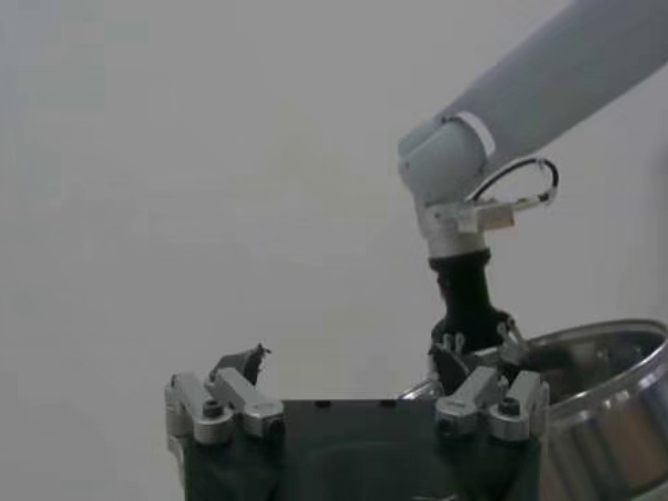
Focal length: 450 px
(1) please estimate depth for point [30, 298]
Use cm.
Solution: 66.8 centimeters
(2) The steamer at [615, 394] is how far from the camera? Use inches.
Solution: 12.8 inches
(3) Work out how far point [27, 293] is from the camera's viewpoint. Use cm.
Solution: 66.9 centimeters
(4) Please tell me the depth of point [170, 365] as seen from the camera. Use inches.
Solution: 27.4 inches
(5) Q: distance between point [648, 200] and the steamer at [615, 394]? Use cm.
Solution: 83.6 centimeters
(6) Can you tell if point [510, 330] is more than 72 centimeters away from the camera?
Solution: No
